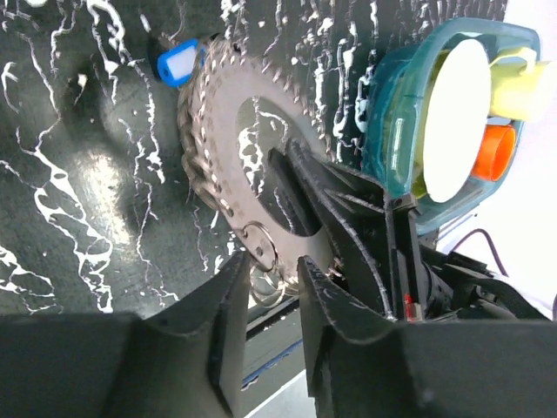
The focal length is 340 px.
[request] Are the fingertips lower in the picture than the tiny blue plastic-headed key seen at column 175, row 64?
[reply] Yes.
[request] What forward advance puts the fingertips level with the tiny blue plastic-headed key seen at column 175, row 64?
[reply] About 145 millimetres.
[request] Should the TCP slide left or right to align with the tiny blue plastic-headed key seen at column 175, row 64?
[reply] Left.
